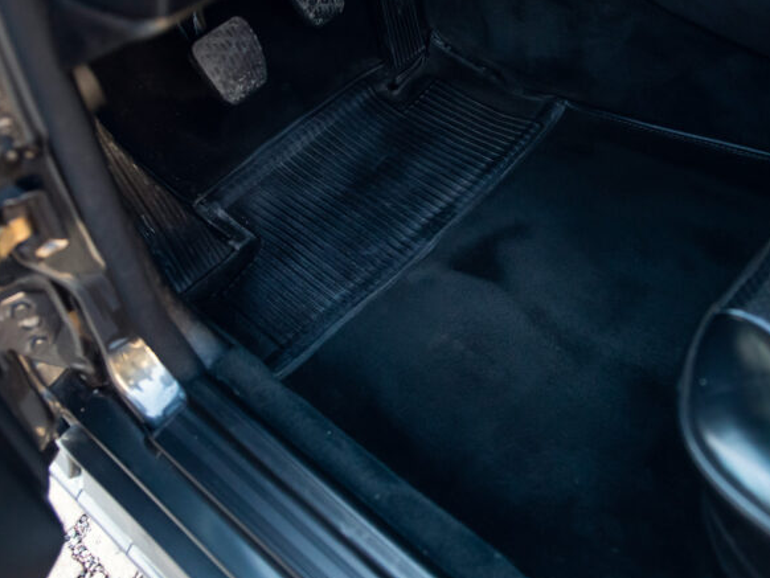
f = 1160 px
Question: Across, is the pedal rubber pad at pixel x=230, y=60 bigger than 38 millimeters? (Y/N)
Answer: Y

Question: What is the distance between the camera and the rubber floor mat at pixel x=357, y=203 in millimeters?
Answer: About 1147 millimeters.

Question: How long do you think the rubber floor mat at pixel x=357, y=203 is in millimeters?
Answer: Roughly 396 millimeters at its longest.

